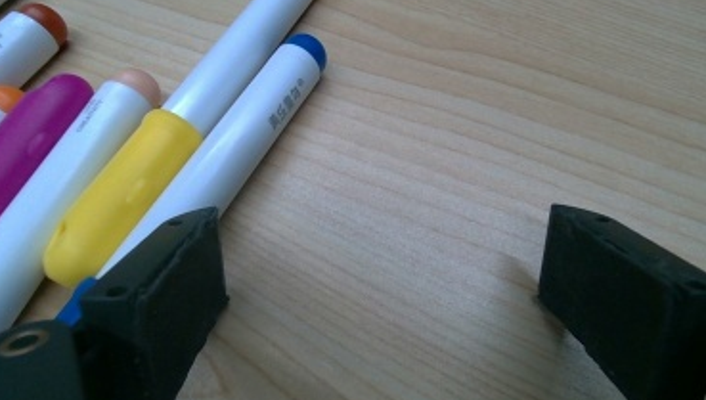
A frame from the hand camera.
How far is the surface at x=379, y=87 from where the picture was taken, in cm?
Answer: About 13.5 centimeters.
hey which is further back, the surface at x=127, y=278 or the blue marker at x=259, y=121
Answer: The blue marker at x=259, y=121, I'd say.
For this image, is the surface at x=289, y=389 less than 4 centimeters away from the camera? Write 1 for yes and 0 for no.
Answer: 0
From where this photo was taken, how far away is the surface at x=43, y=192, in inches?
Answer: Roughly 3.8 inches.
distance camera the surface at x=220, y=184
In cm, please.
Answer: I'd say 10.2 centimeters.
